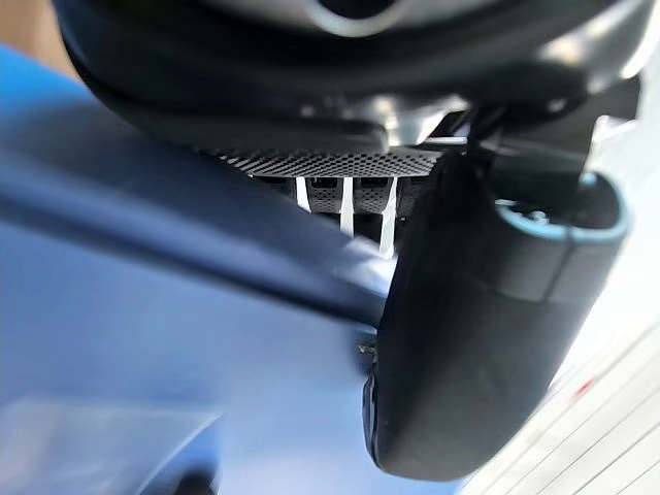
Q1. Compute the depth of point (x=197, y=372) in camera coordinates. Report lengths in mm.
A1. Maybe 67 mm.

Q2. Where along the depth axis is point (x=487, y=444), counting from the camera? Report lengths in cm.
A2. 6.1 cm or so.

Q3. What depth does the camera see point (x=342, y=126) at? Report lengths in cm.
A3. Roughly 5.0 cm from the viewpoint.

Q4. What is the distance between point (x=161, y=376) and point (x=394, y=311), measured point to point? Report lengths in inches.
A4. approx 2.0 in

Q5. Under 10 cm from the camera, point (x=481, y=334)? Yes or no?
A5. Yes.

